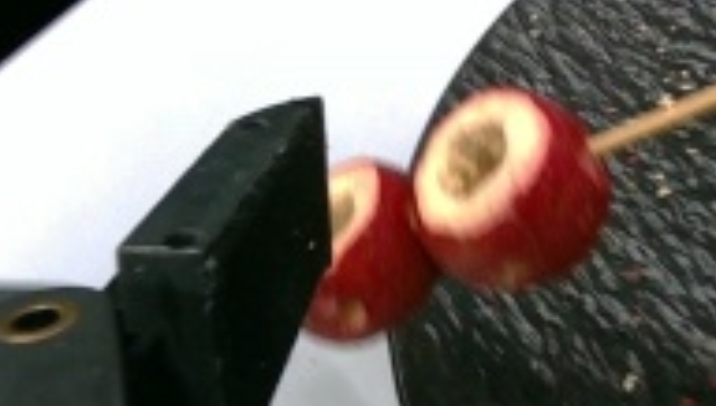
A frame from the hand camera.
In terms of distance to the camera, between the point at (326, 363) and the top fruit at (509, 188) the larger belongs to the point at (326, 363).
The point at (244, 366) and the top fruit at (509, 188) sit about 5.2 cm from each other.
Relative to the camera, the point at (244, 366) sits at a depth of 8.1 cm.
